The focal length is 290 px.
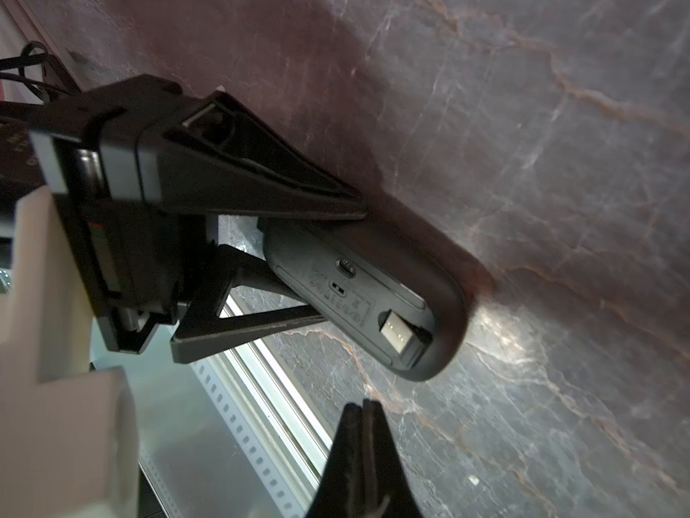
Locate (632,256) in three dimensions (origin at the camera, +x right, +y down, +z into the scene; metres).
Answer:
(0.094, -0.001, 0.089)

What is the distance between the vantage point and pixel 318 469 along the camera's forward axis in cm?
23.0

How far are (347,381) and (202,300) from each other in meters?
0.097

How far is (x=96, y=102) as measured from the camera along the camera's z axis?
94 millimetres

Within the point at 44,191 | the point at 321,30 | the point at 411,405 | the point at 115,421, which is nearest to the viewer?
the point at 115,421

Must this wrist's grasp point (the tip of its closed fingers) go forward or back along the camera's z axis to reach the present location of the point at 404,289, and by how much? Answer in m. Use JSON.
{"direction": "forward", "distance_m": 0.019}

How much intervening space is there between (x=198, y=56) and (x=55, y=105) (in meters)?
0.131

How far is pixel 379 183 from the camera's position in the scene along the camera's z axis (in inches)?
5.38

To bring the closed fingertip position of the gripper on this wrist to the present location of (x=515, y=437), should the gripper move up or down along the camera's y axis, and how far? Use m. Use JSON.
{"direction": "down", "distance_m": 0.027}

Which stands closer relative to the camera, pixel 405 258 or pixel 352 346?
pixel 405 258

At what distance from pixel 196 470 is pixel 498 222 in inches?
17.98

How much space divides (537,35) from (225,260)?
0.166 meters

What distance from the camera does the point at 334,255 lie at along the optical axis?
0.425ft

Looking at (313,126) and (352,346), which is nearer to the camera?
(313,126)

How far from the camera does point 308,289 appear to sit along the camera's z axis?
0.145 metres

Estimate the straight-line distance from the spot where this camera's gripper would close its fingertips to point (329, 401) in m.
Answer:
0.114

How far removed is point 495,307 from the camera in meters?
0.119

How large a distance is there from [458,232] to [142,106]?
12.4 cm

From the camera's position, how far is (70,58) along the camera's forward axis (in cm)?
30.8

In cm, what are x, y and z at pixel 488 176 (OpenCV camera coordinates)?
(5.6, -3.0, 10.8)

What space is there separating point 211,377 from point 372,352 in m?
0.224

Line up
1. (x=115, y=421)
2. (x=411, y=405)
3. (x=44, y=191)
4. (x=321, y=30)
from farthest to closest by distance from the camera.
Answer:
(x=411, y=405) > (x=321, y=30) > (x=44, y=191) > (x=115, y=421)

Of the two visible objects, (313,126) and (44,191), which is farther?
(313,126)

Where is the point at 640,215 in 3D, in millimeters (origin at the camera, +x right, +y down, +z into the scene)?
(93, -13, 86)

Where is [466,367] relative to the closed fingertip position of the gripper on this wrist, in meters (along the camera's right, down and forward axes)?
(0.051, -0.001, 0.038)

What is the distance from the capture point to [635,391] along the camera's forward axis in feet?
0.321

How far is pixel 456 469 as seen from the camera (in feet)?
0.499
